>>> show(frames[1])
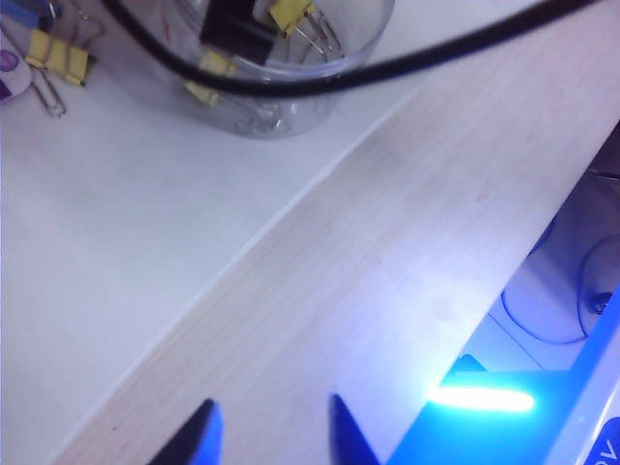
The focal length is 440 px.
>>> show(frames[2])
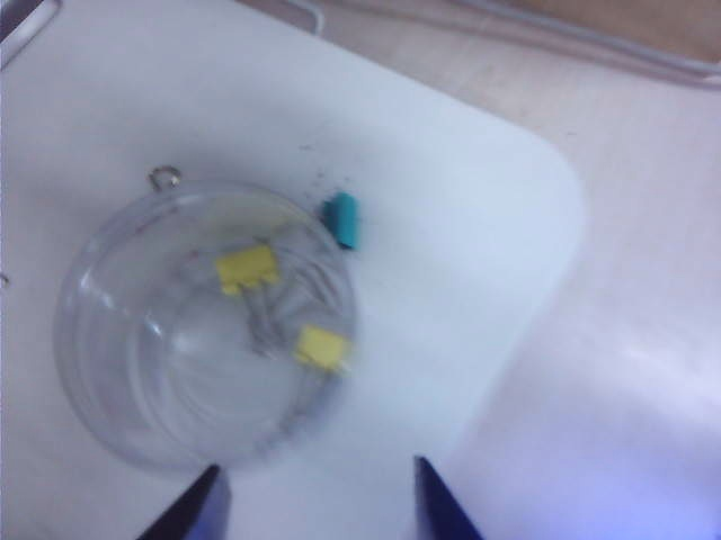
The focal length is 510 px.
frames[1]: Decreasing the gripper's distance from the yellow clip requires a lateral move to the left.
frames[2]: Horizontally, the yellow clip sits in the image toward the left.
